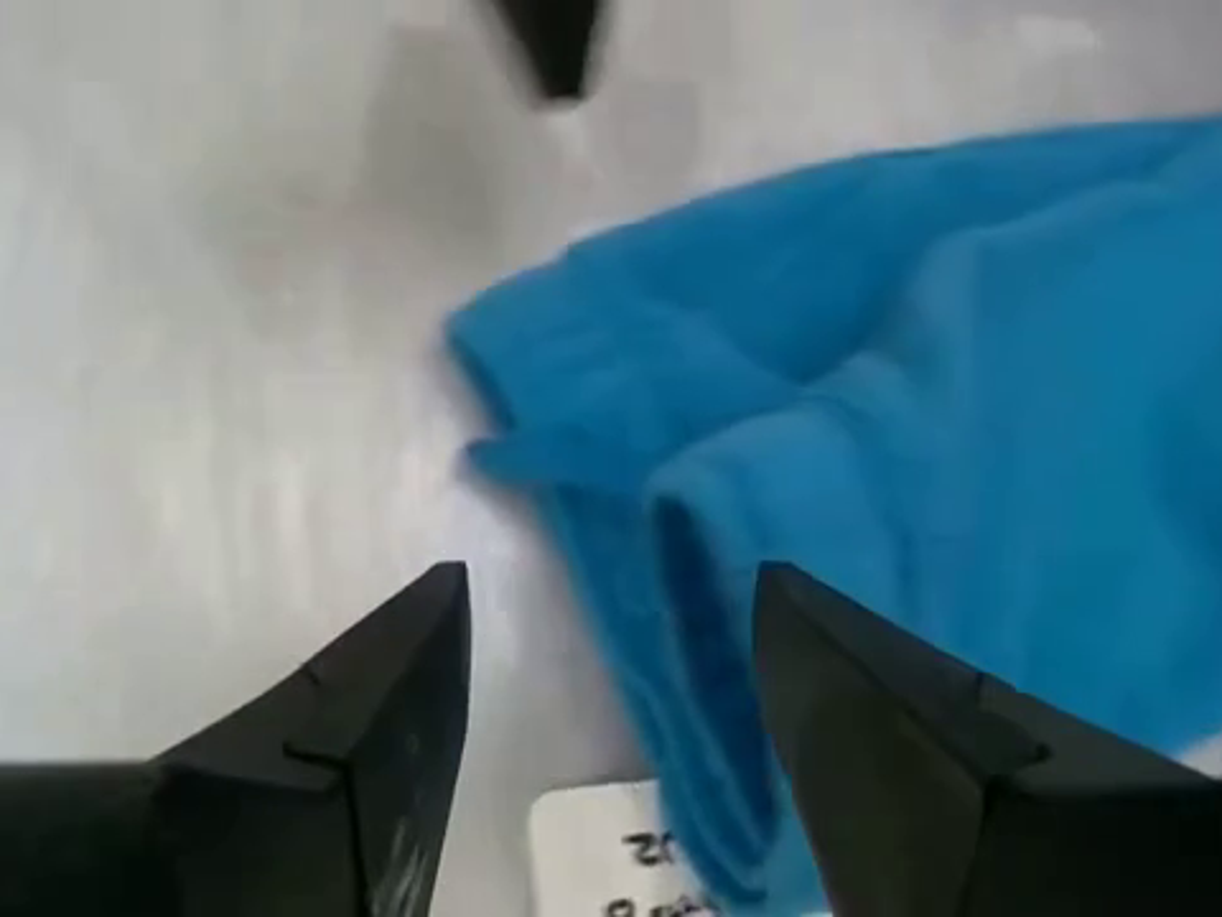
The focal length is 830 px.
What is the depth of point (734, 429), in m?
0.169
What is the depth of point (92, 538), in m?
0.170
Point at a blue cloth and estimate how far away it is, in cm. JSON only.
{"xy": [943, 373], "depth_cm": 17.5}
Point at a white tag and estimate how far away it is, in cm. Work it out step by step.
Location: (609, 864)
Endpoints: (530, 849), (678, 849)
Size in the image = 678 − 530 = 148 px
Real size ≈ 2.9 cm
Distance = focal length × real size ÷ size in the image = 830 × 2.9 ÷ 148 = 16.3 cm
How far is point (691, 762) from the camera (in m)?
0.157
